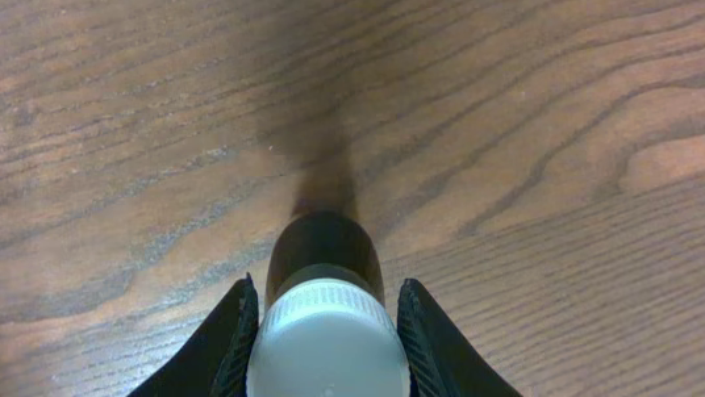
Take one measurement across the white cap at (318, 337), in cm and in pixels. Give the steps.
Real size: about 2.5 cm
Endpoints: (257, 337), (397, 337)
Size in the image = 397 - 257 = 140 px
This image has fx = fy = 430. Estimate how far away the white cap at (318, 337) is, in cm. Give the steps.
Depth = focal length * real size / size in the image = 430 * 2.5 / 140 = 7.7 cm
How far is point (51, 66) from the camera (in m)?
0.186
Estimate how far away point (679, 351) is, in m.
0.189
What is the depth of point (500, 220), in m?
0.189
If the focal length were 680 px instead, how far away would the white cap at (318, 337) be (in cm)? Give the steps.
Depth = focal length * real size / size in the image = 680 * 2.5 / 140 = 12.1 cm
